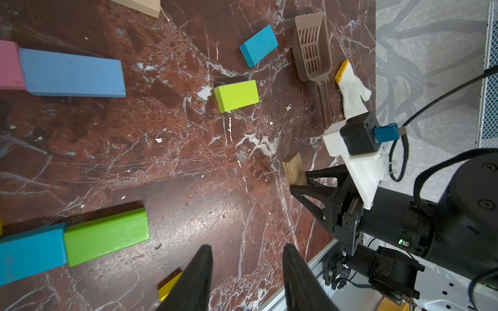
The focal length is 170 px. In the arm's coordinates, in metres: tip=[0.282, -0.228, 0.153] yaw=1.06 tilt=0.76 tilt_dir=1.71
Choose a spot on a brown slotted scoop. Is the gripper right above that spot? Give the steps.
Brown slotted scoop: at (312, 41)
Going straight down, the gripper lands at: (176, 196)
Gap right in the picture ~ 0.250 m
Gap up in the picture ~ 0.245 m
Picture right, in the arm's axes = (cos(yaw), sin(yaw)) = (cos(1.06), sin(1.06)) = (0.489, 0.872)
Picture up, in the arm's axes = (-sin(yaw), cos(yaw)) = (-0.872, 0.489)
Move = gap right * picture right + gap up * picture up = 0.250 * (0.489, 0.872) + 0.245 * (-0.872, 0.489) = (-0.091, 0.338) m
New position = tip + move = (0.282, -0.228) + (-0.091, 0.338) = (0.191, 0.110) m
Distance to move = sqrt((-0.091)**2 + 0.338**2) = 0.350 m
Lined up (within 0.02 m)? 0.350 >= 0.02, so no
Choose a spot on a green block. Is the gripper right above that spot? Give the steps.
Green block: at (96, 238)
Going straight down, the gripper lands at: (176, 196)
Gap right in the picture ~ -0.074 m
Gap up in the picture ~ -0.022 m
Picture right, in the arm's axes = (cos(yaw), sin(yaw)) = (cos(1.06), sin(1.06)) = (0.489, 0.872)
Picture up, in the arm's axes = (-sin(yaw), cos(yaw)) = (-0.872, 0.489)
Move = gap right * picture right + gap up * picture up = -0.074 * (0.489, 0.872) + (-0.022) * (-0.872, 0.489) = (-0.017, -0.075) m
New position = tip + move = (0.282, -0.228) + (-0.017, -0.075) = (0.265, -0.303) m
Distance to move = sqrt((-0.017)**2 + (-0.075)**2) = 0.077 m
Lined up (within 0.02 m)? 0.077 >= 0.02, so no
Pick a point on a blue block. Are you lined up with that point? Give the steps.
Blue block: at (57, 73)
Going straight down, the gripper lands at: (176, 196)
Gap right in the picture ~ -0.092 m
Gap up in the picture ~ 0.109 m
Picture right, in the arm's axes = (cos(yaw), sin(yaw)) = (cos(1.06), sin(1.06)) = (0.489, 0.872)
Picture up, in the arm's axes = (-sin(yaw), cos(yaw)) = (-0.872, 0.489)
Move = gap right * picture right + gap up * picture up = -0.092 * (0.489, 0.872) + 0.109 * (-0.872, 0.489) = (-0.140, -0.027) m
New position = tip + move = (0.282, -0.228) + (-0.140, -0.027) = (0.142, -0.255) m
Distance to move = sqrt((-0.140)**2 + (-0.027)**2) = 0.143 m
Lined up (within 0.02 m)? 0.143 >= 0.02, so no
